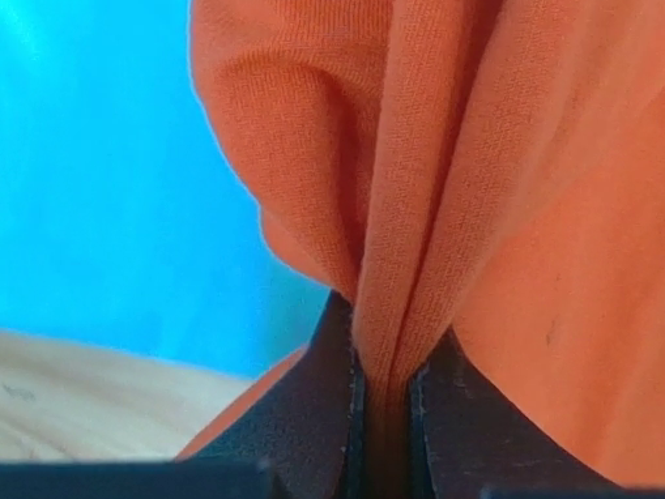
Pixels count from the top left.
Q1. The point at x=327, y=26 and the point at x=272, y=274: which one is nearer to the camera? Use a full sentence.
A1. Of the point at x=327, y=26 and the point at x=272, y=274, the shallower in depth is the point at x=327, y=26.

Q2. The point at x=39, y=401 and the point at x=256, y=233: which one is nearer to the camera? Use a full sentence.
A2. Of the point at x=39, y=401 and the point at x=256, y=233, the shallower in depth is the point at x=256, y=233.

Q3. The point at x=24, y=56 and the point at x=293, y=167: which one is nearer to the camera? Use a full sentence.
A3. Of the point at x=24, y=56 and the point at x=293, y=167, the shallower in depth is the point at x=293, y=167.

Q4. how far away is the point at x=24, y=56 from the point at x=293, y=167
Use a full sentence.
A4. The distance from the point at x=293, y=167 to the point at x=24, y=56 is 195 millimetres.

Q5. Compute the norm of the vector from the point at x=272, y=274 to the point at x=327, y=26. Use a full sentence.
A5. As the crow flies, the point at x=272, y=274 to the point at x=327, y=26 is 161 millimetres.

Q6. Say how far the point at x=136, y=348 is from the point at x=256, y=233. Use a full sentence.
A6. The distance from the point at x=136, y=348 to the point at x=256, y=233 is 54 millimetres.

